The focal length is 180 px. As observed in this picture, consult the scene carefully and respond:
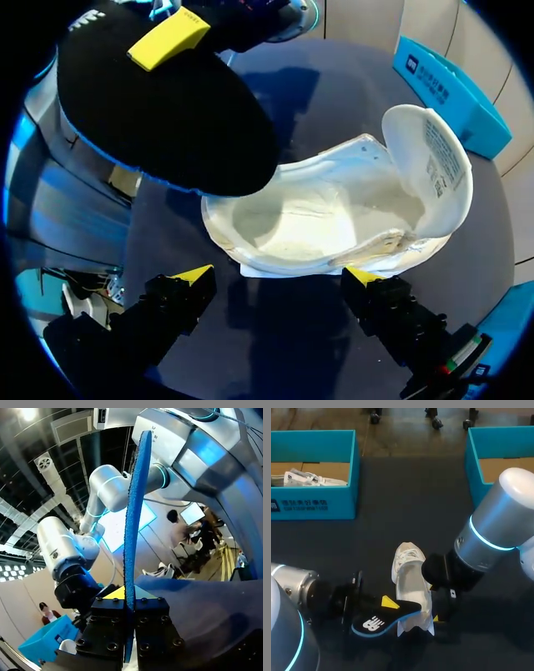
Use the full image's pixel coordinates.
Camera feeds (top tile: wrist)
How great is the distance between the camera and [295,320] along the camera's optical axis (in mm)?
166

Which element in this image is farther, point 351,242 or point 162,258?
point 162,258

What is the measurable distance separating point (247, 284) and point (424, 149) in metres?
0.209

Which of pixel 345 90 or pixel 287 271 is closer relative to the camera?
pixel 287 271

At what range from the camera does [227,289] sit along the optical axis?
0.184 meters

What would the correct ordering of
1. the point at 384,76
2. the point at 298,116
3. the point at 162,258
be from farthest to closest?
the point at 384,76 → the point at 298,116 → the point at 162,258

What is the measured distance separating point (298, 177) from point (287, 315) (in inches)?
5.84

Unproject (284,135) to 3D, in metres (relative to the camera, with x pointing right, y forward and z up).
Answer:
(0.010, 0.257, 0.108)

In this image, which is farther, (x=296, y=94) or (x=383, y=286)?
(x=296, y=94)

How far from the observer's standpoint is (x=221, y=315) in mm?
172

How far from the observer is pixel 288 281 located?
0.183m

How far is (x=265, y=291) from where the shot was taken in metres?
0.181

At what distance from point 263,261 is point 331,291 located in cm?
11.2

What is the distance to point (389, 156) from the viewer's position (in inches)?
4.30

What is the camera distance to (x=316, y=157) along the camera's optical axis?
129 mm

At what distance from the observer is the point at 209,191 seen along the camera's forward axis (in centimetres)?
7.0

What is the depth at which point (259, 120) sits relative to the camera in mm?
88

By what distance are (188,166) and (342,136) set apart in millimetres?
249

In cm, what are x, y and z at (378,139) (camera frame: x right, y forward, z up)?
(16.6, 24.4, 10.9)

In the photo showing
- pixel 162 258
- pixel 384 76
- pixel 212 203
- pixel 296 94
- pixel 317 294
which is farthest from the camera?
pixel 384 76

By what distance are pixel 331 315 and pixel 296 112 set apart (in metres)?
0.309

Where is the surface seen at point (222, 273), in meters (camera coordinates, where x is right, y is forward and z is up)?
(-0.067, 0.192, -0.082)
